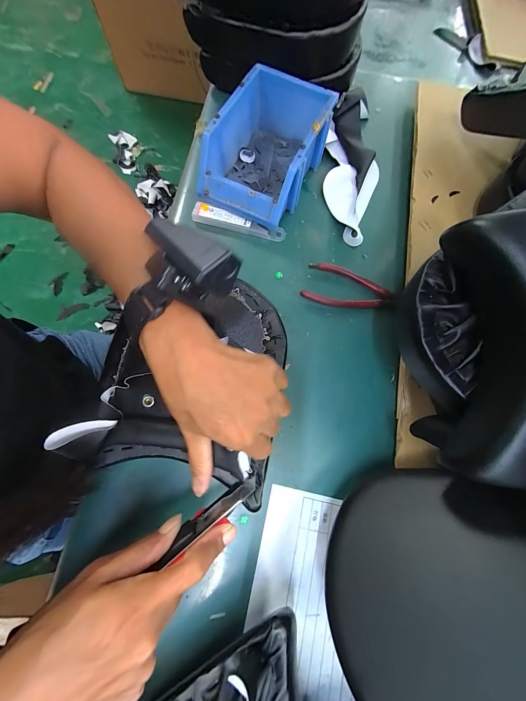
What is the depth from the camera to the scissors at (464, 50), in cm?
47.8
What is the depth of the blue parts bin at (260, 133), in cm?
34.4
